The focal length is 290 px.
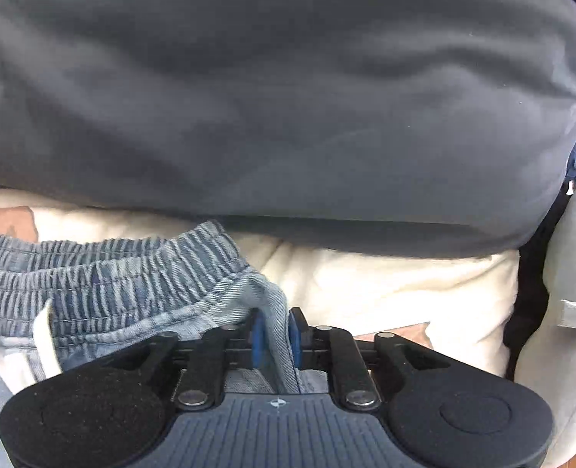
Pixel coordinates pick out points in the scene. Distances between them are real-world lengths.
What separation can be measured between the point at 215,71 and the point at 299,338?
0.339 ft

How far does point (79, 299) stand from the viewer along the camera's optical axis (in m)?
0.109

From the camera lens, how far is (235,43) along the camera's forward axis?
3.40 inches

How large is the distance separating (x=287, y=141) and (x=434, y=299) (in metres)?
0.131

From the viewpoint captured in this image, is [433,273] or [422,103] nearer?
[422,103]

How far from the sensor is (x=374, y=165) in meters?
0.115

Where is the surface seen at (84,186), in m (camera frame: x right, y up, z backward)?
(-0.118, 0.030, -0.135)

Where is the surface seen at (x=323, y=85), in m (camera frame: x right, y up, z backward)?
(0.013, 0.056, -0.097)

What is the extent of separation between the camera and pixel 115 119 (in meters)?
0.107

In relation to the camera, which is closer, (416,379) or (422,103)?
(416,379)

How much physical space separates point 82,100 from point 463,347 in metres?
0.265

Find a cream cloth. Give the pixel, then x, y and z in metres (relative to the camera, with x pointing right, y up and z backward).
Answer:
[378,287], at (0.054, -0.031, -0.161)

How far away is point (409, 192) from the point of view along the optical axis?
0.122 metres

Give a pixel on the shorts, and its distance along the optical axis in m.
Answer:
(102, 291), 0.114 m

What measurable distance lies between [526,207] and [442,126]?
3.26 inches

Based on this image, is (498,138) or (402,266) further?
(402,266)

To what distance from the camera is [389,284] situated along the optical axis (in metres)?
0.160

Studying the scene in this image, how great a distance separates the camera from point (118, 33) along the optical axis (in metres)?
0.077

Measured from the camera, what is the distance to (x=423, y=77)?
0.297ft
